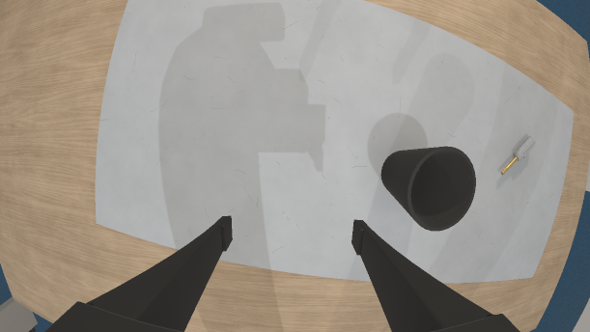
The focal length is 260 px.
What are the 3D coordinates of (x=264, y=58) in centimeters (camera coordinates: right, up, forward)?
(-3.0, 10.6, 23.9)

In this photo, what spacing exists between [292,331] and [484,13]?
1.601ft

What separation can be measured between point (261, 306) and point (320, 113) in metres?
0.23

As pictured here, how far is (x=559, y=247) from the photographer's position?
298mm

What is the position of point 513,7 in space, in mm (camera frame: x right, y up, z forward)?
(324, 237, 236)

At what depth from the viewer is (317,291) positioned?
27.8 cm

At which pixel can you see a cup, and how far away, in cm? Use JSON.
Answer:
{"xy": [432, 184], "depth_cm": 23.4}

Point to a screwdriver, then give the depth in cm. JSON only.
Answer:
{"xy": [520, 152], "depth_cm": 25.0}

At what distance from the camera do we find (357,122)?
25.1 centimetres

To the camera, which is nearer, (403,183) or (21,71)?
(403,183)

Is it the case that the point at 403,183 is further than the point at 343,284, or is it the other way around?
the point at 343,284

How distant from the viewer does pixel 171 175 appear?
25.1 centimetres

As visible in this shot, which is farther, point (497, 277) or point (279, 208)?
point (497, 277)

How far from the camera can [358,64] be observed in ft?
0.80

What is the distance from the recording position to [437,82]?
24.8 centimetres

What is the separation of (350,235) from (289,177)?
9.2 cm

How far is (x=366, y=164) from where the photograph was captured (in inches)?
10.15

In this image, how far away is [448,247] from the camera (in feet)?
0.91

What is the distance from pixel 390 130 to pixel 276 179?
12.7 centimetres
